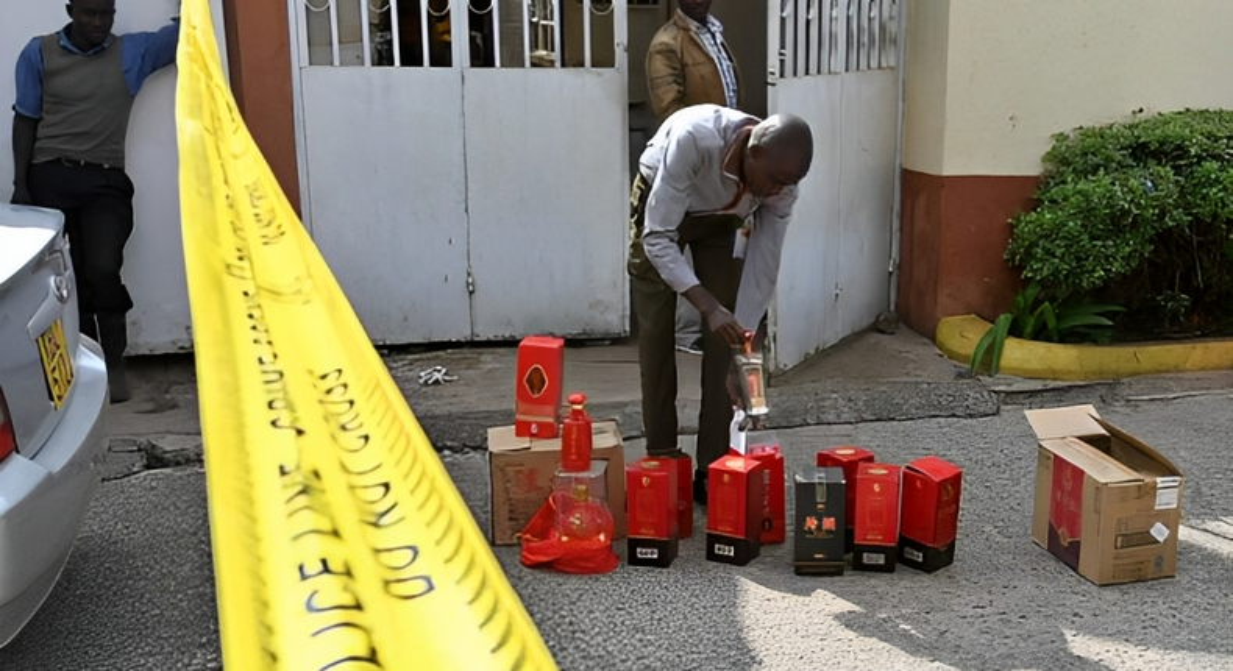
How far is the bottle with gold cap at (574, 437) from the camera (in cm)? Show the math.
Edges: (578, 392), (575, 473)
True size ≈ 26.3 cm
Apparent size = √((578 - 575)² + (473 - 392)²) = 81 px
Focal length ≈ 1230 px
Distance = focal length × true size / apparent size = 1230 × 26.3 / 81 = 399.4 cm
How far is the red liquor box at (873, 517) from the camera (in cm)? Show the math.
Edges: (879, 463), (874, 571)
True size ≈ 34.5 cm
Apparent size = √((879 - 874)² + (571 - 463)²) = 108 px
Distance = focal length × true size / apparent size = 1230 × 34.5 / 108 = 392.9 cm
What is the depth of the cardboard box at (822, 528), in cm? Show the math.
Edges: (819, 467), (819, 575)
True size ≈ 34.5 cm
Apparent size = 575 - 467 = 108 px
Distance = focal length × true size / apparent size = 1230 × 34.5 / 108 = 392.9 cm
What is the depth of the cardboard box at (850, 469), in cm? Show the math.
Edges: (870, 451), (845, 553)
True size ≈ 35.2 cm
Apparent size = √((870 - 845)² + (553 - 451)²) = 105 px
Distance = focal length × true size / apparent size = 1230 × 35.2 / 105 = 412.3 cm
